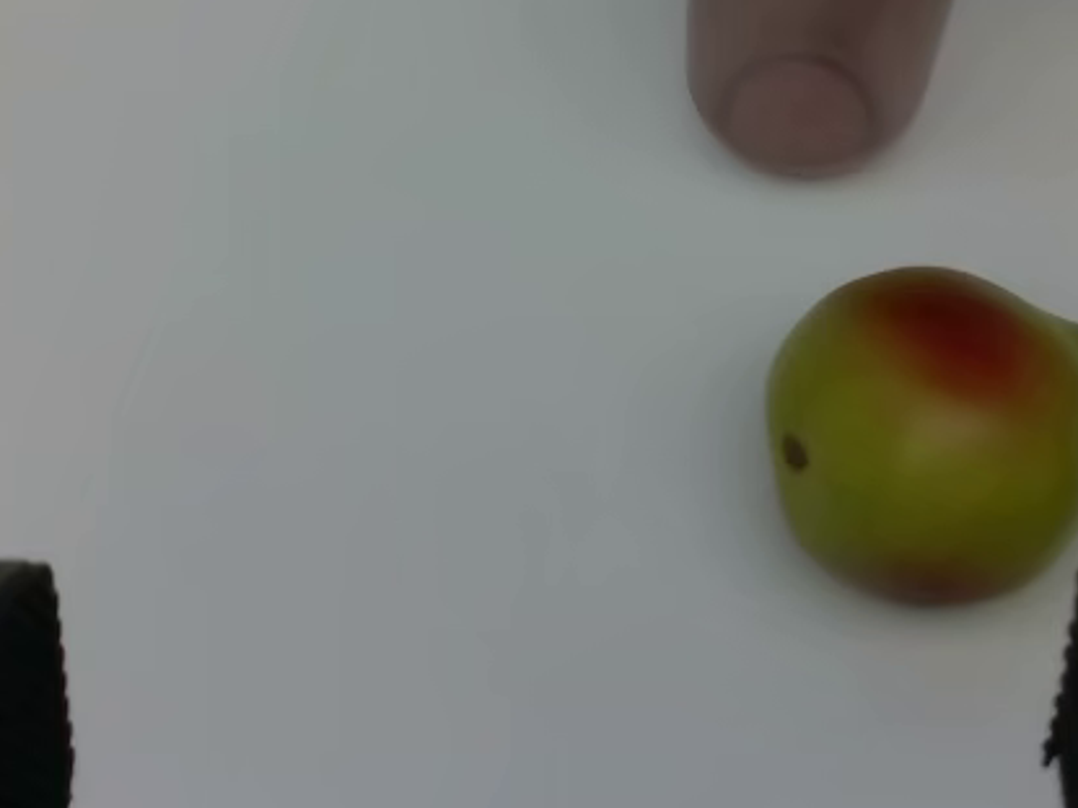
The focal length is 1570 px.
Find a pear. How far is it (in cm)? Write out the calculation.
Position in the image: (957, 423)
Edge pixels: (913, 601), (1028, 307)
Apparent size = sqrt((1028 - 913)^2 + (601 - 307)^2) = 316 px
Physical size: about 6.7 cm
Depth = focal length * physical size / apparent size = 1570 * 6.7 / 316 = 33.3 cm
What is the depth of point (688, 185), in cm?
43.1
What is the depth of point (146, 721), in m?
0.35
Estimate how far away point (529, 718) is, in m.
0.35
